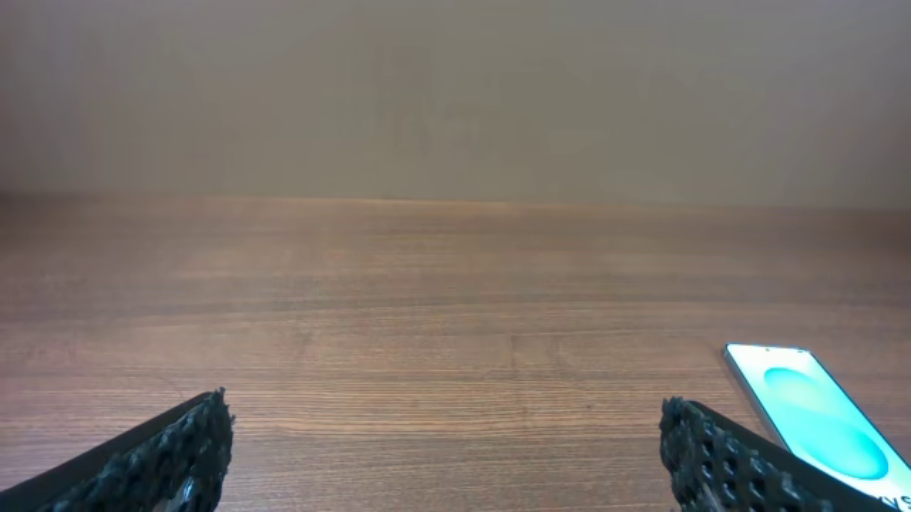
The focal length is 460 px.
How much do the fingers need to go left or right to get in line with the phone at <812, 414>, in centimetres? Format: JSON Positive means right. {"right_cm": 24.9}
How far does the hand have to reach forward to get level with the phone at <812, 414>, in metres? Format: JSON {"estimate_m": 0.168}
